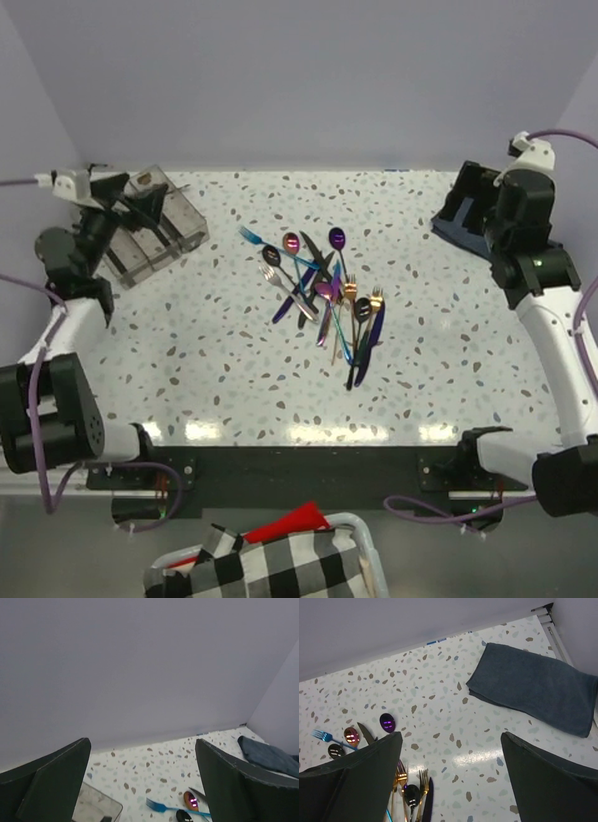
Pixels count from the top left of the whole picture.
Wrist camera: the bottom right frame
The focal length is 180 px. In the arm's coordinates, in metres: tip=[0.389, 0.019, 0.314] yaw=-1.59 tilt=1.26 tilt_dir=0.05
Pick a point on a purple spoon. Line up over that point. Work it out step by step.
Purple spoon: pixel (387, 722)
Going straight down, the gripper lands at: (478, 767)
Gap right in the image: about -0.227 m
Gap up in the image: about 0.116 m
Image right, in the arm's axes = (cos(yaw), sin(yaw)) = (cos(-1.59), sin(-1.59)) = (-0.019, -1.000)
Image up, in the arm's axes = (-sin(yaw), cos(yaw)) = (1.000, -0.019)
Move = gap right * image right + gap up * image up = -0.227 * (-0.019, -1.000) + 0.116 * (1.000, -0.019) = (0.120, 0.225) m
Target = tip + move = (0.389, 0.019) + (0.120, 0.225) = (0.509, 0.244) m
Distance to move = sqrt(0.120^2 + 0.225^2) = 0.255 m
Lined up to begin with (within 0.02 m)? 0.255 >= 0.02, so no
